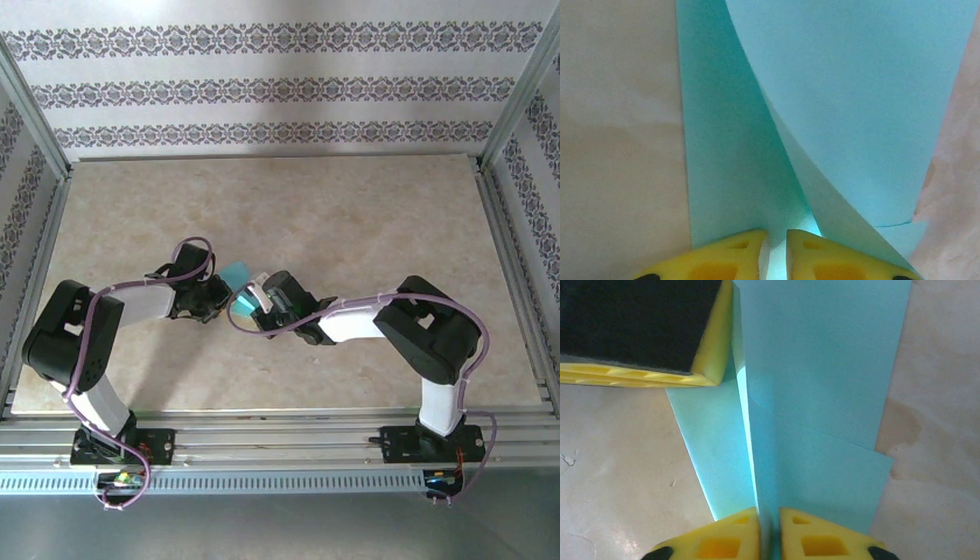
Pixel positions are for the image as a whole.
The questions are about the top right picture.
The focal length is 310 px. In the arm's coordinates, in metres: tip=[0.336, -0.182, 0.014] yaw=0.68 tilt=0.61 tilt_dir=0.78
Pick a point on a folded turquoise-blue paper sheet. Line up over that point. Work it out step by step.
Folded turquoise-blue paper sheet: at (856, 59)
Going straight down, the gripper lands at: (771, 240)
Offset right in the picture ≈ 0.028 m
Offset up in the picture ≈ 0.053 m
Picture right, in the arm's axes = (cos(yaw), sin(yaw)) = (cos(0.68), sin(0.68)) = (0.778, 0.629)
Picture up, in the arm's axes = (-sin(yaw), cos(yaw)) = (-0.629, 0.778)
Move = offset right * picture right + offset up * picture up = 0.028 * (0.778, 0.629) + 0.053 * (-0.629, 0.778) = (-0.012, 0.059) m
Goal = tip + move = (0.336, -0.182) + (-0.012, 0.059) = (0.324, -0.123) m
Distance to move = sqrt((-0.012)^2 + 0.059^2) = 0.060 m
Lined up to begin with (within 0.02 m)? 0.060 >= 0.02, so no
